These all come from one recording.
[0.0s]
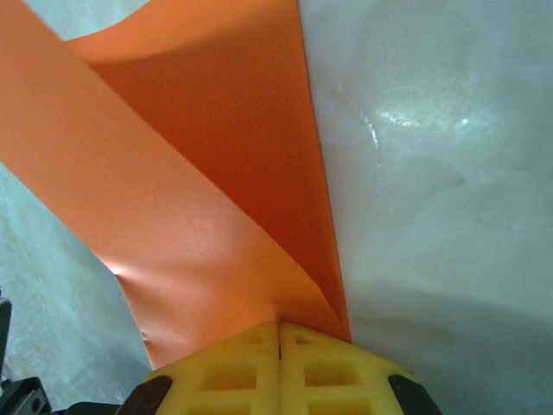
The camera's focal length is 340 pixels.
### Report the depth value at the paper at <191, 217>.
9.7 centimetres

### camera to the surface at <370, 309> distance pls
7.4 centimetres

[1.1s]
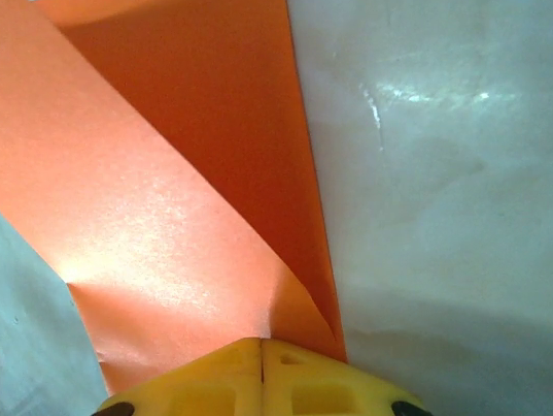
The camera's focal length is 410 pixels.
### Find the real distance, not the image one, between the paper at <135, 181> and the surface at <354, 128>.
5.2 centimetres

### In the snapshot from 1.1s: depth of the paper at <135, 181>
9.2 centimetres

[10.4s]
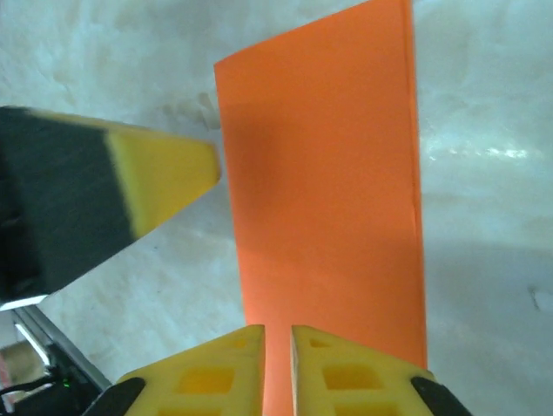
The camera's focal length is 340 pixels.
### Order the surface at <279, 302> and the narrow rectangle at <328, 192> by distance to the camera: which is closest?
The narrow rectangle at <328, 192>

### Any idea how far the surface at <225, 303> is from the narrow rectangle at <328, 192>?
10.3 centimetres

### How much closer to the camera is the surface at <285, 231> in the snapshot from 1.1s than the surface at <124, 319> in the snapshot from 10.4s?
23.1 centimetres

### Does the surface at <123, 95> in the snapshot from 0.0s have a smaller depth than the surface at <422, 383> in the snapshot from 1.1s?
No

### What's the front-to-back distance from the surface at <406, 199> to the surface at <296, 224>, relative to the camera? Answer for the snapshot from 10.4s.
3.5 centimetres

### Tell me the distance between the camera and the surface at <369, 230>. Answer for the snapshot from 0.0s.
7.0 centimetres

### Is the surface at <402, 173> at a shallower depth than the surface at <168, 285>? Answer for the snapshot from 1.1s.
Yes

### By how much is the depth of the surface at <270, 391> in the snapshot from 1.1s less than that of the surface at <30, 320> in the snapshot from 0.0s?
20.4 centimetres

